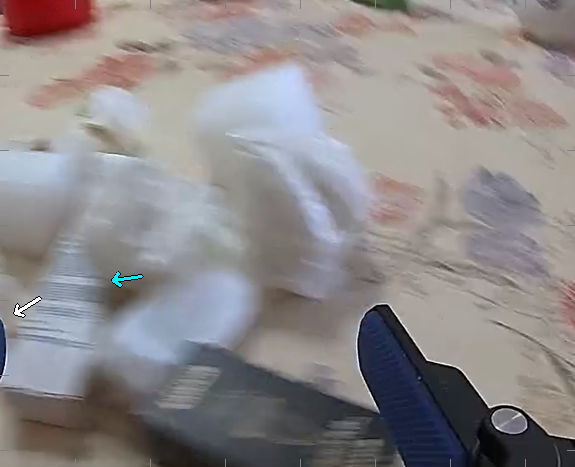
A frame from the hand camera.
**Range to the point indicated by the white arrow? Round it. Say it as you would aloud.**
twenty-one centimetres

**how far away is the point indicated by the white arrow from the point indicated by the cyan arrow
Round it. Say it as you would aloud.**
five centimetres

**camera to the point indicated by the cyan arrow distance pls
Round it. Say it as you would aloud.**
twenty-one centimetres

